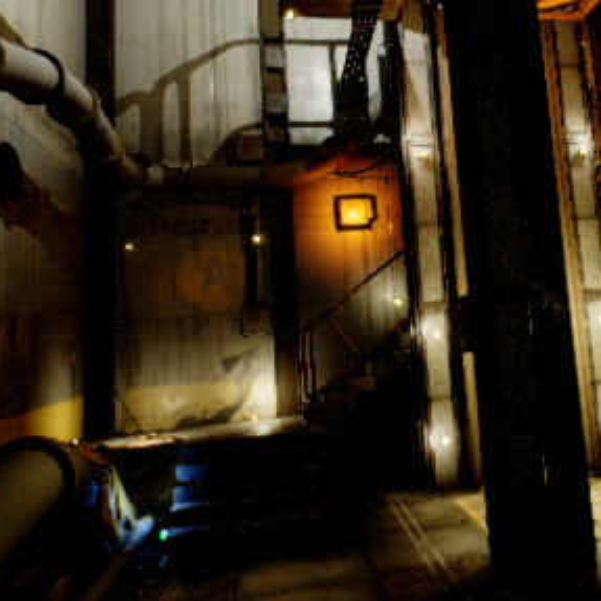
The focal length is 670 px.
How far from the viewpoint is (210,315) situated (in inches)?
553

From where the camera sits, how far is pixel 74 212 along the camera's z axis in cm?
1325

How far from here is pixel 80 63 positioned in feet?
45.0

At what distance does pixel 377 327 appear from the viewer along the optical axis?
14.1 metres

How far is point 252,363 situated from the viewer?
46.0 feet

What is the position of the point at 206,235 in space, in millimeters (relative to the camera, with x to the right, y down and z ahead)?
(-1756, -1388, 14127)

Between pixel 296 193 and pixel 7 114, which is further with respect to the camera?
pixel 296 193

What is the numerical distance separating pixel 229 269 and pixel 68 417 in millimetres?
3772

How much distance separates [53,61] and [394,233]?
780cm

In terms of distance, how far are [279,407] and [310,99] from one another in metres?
6.41

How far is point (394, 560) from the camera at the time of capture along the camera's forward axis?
27.5 ft

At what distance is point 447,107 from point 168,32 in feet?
20.8

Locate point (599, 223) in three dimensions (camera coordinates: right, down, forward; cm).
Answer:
(557, -143, 1156)

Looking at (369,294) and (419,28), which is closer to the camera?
(419,28)

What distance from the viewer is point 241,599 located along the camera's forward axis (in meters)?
7.88

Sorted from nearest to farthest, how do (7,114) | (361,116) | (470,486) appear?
(7,114) → (470,486) → (361,116)

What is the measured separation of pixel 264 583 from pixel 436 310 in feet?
16.8

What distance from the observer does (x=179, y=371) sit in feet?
45.9

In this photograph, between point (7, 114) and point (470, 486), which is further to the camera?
point (470, 486)

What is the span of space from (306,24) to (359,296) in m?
6.07

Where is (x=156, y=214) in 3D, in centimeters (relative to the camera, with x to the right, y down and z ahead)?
(-272, -180, 1414)

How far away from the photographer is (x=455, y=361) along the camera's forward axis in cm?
1141

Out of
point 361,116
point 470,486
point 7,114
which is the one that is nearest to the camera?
point 7,114
